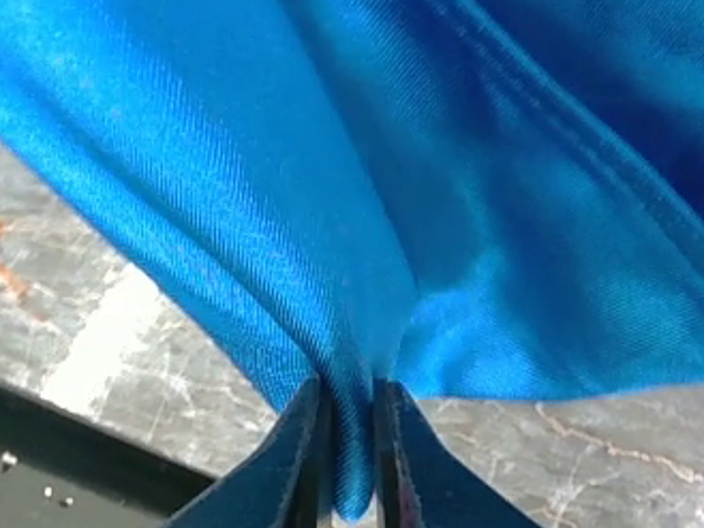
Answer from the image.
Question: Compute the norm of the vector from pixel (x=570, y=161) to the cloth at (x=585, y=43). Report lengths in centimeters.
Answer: roughly 2 cm

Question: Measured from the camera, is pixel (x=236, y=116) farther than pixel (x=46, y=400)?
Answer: no

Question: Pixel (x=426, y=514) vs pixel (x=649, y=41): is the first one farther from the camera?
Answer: no

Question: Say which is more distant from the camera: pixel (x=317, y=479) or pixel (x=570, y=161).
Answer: pixel (x=570, y=161)

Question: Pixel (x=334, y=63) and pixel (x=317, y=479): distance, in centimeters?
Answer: roughly 7 cm

